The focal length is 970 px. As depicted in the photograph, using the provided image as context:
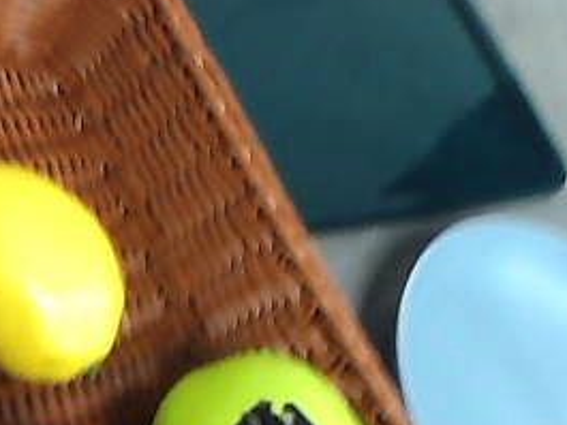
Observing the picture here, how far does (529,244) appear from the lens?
498 mm

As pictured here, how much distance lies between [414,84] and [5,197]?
30.0 centimetres

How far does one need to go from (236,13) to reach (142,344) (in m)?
0.202

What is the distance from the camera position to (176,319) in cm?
37.4

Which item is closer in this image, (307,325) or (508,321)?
(307,325)

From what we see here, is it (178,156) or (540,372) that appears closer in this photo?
(178,156)

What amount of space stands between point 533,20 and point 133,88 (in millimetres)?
360

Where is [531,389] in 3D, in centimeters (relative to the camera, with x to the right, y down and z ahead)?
(12.1, 8.7, 47.2)

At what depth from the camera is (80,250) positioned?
0.988ft

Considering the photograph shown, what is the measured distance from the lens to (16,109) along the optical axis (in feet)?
1.275

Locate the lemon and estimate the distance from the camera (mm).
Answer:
[18,268], 288 mm

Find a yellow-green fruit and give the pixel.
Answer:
[242, 406]

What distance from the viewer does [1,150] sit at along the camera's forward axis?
37.4 cm

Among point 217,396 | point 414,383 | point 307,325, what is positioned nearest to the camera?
point 217,396

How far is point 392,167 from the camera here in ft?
1.638

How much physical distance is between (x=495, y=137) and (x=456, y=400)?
0.181m

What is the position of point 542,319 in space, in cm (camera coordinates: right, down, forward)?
(13.4, 5.5, 50.2)

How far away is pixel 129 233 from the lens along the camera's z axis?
383mm

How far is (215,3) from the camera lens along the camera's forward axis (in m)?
0.489
